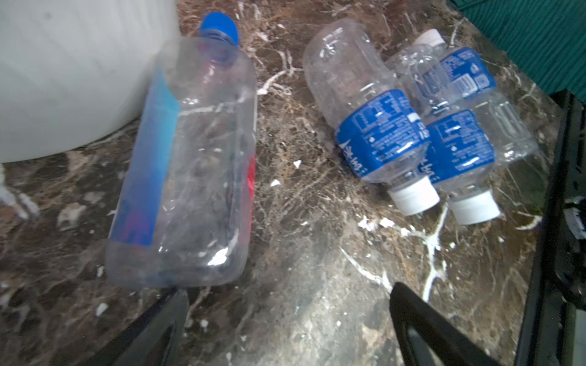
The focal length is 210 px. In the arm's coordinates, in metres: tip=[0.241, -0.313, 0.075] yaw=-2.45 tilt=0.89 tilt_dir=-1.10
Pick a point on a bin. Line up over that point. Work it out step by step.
Bin: at (69, 72)
Where the gripper would land: (263, 285)
Offset right in the picture ≈ -0.112 m
Offset up in the picture ≈ 0.097 m
Picture right, in the arm's axes = (cos(yaw), sin(yaw)) = (cos(-2.45), sin(-2.45)) = (-0.770, -0.638)
Picture up, in the arm's axes = (-sin(yaw), cos(yaw)) = (0.638, -0.770)
Move = offset right · picture right + offset up · picture up = -0.112 · (-0.770, -0.638) + 0.097 · (0.638, -0.770) = (0.148, -0.003) m
Goal = tip + move = (0.241, -0.313) + (0.148, -0.003) = (0.389, -0.316) m
Distance to move = √(0.148² + (-0.003)²) = 0.148 m
Already lined up (within 0.02 m)? 0.148 ≥ 0.02, so no
